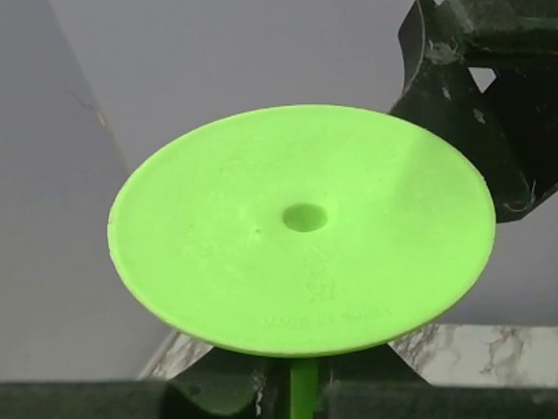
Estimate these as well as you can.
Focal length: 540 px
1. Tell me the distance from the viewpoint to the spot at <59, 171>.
772 mm
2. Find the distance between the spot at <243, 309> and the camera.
93 mm
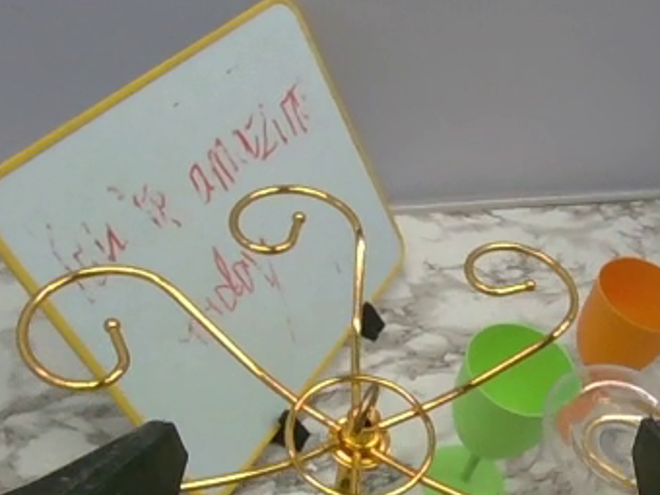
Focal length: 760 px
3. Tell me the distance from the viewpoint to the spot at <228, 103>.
629 mm
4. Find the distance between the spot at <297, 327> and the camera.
662 mm
